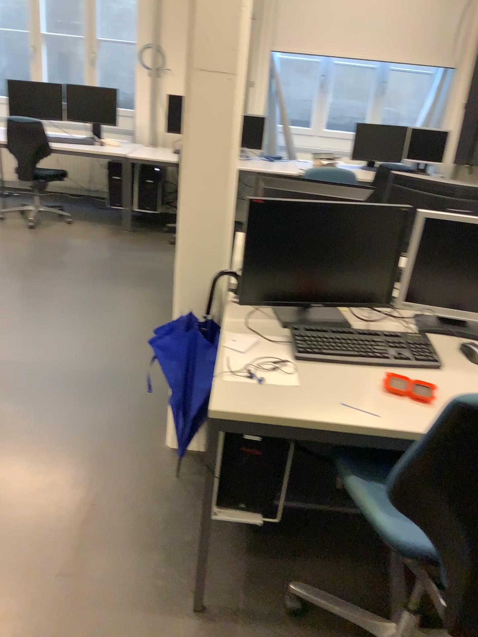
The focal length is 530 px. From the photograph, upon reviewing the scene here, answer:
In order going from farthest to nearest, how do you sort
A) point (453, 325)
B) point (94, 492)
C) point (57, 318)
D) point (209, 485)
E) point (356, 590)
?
point (57, 318), point (94, 492), point (453, 325), point (356, 590), point (209, 485)

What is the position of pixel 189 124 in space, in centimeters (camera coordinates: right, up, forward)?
(-16, 63, 177)

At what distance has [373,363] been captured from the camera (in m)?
1.58

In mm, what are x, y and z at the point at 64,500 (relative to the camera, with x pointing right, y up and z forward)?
(-636, -692, 1943)

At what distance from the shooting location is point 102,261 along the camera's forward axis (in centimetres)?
435

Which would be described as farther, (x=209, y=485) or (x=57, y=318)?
(x=57, y=318)

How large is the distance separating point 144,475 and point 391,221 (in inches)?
52.8

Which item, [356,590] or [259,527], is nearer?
[356,590]

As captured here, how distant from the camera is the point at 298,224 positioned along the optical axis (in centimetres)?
171

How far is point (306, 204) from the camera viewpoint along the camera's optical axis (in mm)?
1713

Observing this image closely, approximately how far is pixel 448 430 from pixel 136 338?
2432 mm

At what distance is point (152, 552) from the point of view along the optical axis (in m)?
1.77

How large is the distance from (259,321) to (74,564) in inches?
38.8

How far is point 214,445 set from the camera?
54.9 inches

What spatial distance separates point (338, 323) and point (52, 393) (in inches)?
59.3

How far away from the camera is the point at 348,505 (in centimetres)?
197

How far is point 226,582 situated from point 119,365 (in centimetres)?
144

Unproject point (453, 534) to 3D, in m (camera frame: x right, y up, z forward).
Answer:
(0.42, -0.44, 1.04)

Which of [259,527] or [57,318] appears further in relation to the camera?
[57,318]

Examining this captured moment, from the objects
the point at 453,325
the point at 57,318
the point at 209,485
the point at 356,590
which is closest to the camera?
the point at 209,485

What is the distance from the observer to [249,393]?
4.56 feet

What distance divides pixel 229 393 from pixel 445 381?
0.64m

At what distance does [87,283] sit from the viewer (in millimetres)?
3881
